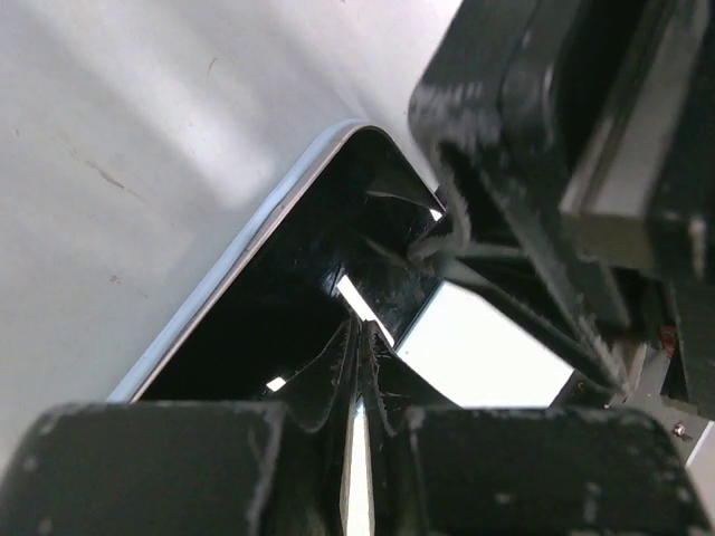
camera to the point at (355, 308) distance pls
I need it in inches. 6.2 in, roughly.
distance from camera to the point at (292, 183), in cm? It's roughly 14.7 cm from the lens.
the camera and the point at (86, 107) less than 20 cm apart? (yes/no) yes
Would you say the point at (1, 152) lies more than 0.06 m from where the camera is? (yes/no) yes
